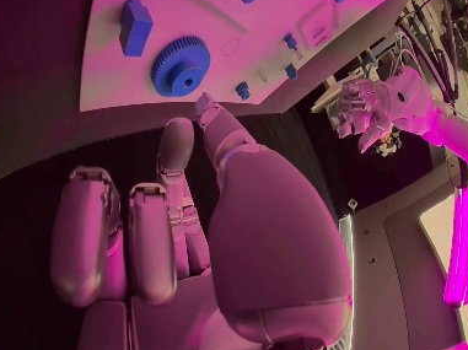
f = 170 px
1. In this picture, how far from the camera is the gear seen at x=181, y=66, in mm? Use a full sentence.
Relative to the camera, the gear seen at x=181, y=66 sits at a depth of 134 mm.
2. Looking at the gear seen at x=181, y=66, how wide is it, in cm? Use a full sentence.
To grasp the gear seen at x=181, y=66, the gripper must open about 5.8 cm.
